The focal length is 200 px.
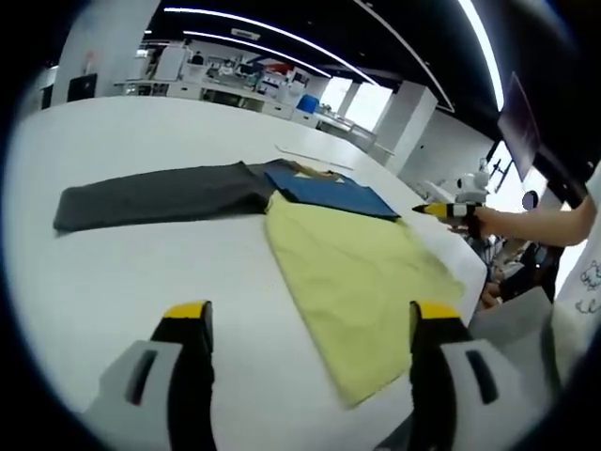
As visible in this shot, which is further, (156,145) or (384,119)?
(384,119)

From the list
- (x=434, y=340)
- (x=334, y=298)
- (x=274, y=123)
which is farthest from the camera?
(x=274, y=123)

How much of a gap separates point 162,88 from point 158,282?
246.0cm

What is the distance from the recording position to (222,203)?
233 millimetres

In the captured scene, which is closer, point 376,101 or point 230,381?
point 230,381

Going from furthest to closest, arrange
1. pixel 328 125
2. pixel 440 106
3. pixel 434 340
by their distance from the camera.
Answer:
pixel 440 106 → pixel 328 125 → pixel 434 340

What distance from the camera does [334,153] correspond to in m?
0.744

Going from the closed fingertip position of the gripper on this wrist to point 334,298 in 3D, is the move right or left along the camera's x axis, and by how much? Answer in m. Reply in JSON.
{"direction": "right", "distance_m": 0.029}

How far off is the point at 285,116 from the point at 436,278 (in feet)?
7.891

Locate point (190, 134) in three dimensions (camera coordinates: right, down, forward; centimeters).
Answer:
(-28.5, -20.9, 38.2)

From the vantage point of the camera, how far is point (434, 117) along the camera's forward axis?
395.5cm

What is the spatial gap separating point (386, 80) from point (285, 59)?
347.0 centimetres

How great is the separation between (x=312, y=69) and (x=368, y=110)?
2.634 m

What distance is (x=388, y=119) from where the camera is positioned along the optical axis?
151.88 inches

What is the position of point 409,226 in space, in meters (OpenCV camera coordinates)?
(0.241, 0.012, 0.431)

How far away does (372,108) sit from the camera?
5.019 m

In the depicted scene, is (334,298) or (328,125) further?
(328,125)

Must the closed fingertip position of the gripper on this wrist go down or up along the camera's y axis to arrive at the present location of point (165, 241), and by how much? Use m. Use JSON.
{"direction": "up", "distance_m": 0.031}

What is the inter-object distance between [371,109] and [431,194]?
4162 mm

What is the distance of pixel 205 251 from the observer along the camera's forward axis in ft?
0.575

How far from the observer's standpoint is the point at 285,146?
22.11 inches

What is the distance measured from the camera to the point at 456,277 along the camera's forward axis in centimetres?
35.7

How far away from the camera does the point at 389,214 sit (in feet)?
1.399

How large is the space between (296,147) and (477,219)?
53.8 cm

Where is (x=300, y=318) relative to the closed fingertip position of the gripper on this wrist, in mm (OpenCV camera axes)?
(-4, 35, 38)

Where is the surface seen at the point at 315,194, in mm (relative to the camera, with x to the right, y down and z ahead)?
(13, -51, 360)

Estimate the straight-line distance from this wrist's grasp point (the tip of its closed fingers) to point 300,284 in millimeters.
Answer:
69
